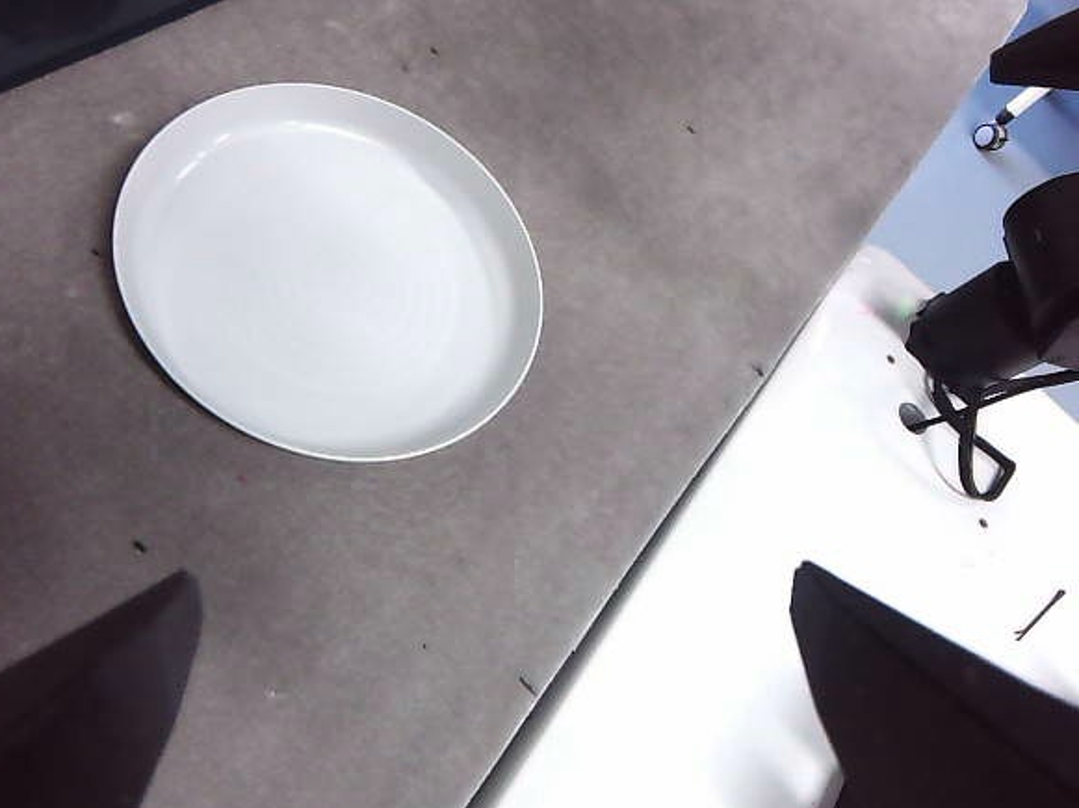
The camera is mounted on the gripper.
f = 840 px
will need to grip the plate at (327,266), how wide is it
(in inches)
7.5 in.

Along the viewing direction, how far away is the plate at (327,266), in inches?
15.1 in.

